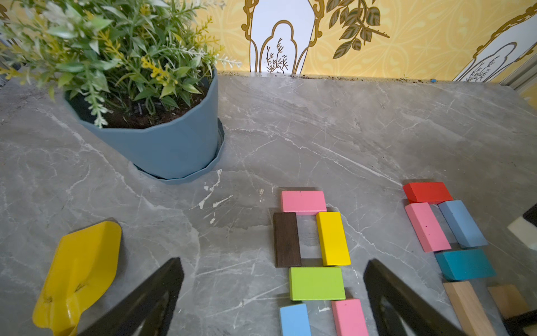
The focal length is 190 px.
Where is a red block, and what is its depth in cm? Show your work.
Position in the image: (431, 193)
Opposite edges: (405, 193), (449, 193)
Size in the image = 449 − 405 = 44 px
True size ≈ 6.5 cm
Depth = focal length × true size ÷ size in the image = 190 × 6.5 ÷ 44 = 28.1 cm
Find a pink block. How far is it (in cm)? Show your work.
Position in the image: (428, 229)
Opposite edges: (416, 233), (438, 222)
Size in the image = √((438 − 416)² + (233 − 222)²) = 25 px
True size ≈ 3.4 cm
Depth = focal length × true size ÷ size in the image = 190 × 3.4 ÷ 25 = 25.8 cm
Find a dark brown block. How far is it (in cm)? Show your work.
Position in the image: (284, 219)
Opposite edges: (274, 240), (298, 238)
Size in the image = √((298 − 274)² + (240 − 238)²) = 24 px
True size ≈ 3.0 cm
Depth = focal length × true size ÷ size in the image = 190 × 3.0 ÷ 24 = 23.8 cm
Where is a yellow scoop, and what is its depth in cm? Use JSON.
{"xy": [81, 275], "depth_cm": 18.1}
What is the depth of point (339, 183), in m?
0.294
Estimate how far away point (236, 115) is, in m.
0.344
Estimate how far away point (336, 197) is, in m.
0.281
